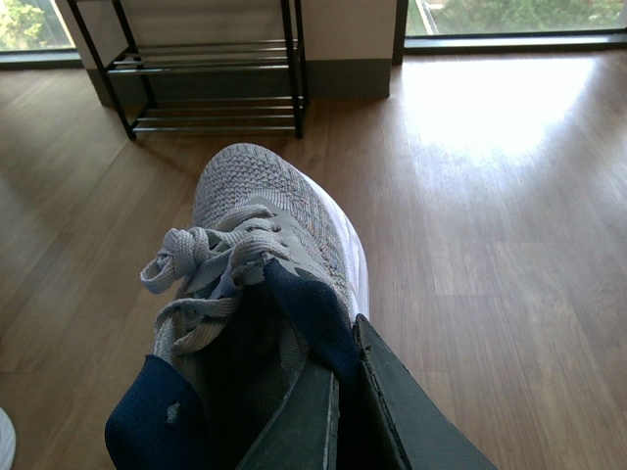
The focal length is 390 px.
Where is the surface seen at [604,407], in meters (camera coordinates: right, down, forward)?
(0.413, 0.239, 0.548)

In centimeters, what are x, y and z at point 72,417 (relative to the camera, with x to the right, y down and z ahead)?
(-36.3, 26.9, 58.2)

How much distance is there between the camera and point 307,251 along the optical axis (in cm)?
11.9

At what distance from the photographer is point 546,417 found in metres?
0.54

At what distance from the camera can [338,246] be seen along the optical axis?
156 millimetres

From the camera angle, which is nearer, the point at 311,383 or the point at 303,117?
the point at 311,383

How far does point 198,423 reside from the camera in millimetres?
107

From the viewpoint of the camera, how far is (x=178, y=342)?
0.354 feet

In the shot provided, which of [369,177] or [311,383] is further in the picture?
[369,177]

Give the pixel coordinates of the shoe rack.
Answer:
(207,79)

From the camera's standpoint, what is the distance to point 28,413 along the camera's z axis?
58.9 cm

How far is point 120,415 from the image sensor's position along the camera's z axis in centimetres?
10.0

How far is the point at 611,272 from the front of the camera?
714mm

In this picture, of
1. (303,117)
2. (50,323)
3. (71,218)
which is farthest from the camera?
(303,117)

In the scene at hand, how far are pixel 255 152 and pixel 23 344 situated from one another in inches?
27.98

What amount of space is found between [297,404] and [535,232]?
851 millimetres

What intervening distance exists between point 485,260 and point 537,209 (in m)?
0.22
